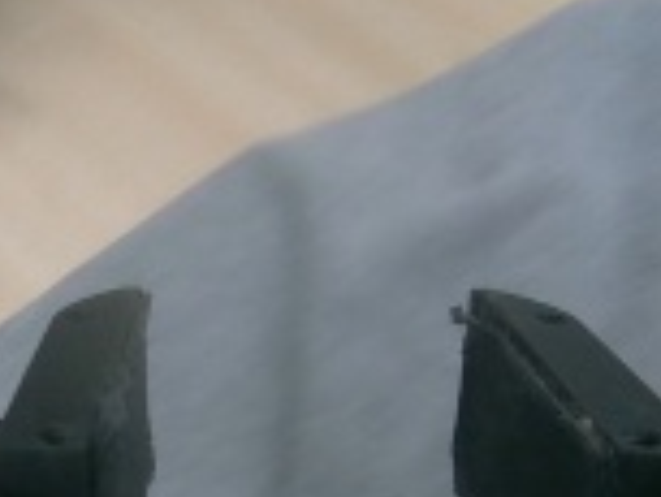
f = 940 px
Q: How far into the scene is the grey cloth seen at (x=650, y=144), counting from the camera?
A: ~279 mm.
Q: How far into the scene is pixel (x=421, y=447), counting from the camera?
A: ~216 mm.
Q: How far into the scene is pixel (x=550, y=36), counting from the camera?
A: ~307 mm.
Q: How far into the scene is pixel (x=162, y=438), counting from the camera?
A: ~215 mm.
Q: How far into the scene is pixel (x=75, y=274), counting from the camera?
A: ~242 mm.
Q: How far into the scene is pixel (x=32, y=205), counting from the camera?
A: ~257 mm.
